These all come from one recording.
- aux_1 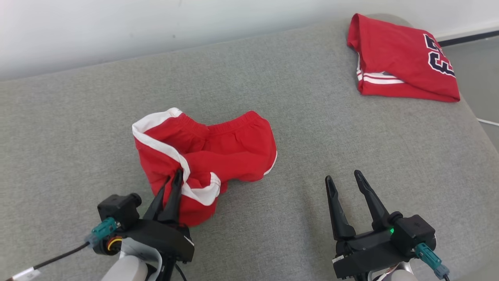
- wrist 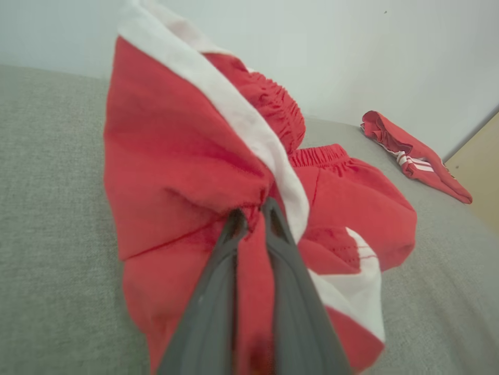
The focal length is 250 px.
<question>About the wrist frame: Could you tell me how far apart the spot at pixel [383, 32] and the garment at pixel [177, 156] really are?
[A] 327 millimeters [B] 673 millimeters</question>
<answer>B</answer>
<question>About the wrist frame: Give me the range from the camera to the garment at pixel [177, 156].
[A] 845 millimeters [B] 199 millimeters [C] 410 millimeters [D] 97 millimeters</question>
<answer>D</answer>
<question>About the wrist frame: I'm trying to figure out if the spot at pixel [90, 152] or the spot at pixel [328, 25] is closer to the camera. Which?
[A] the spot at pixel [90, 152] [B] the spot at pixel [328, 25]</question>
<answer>A</answer>
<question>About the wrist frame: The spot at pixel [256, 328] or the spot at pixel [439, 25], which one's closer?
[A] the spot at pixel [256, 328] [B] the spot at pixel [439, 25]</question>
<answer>A</answer>
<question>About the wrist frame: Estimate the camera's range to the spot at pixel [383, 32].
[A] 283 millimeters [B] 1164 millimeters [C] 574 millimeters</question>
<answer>C</answer>
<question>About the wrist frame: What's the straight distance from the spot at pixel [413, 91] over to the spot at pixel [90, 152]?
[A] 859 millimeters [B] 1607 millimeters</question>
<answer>A</answer>
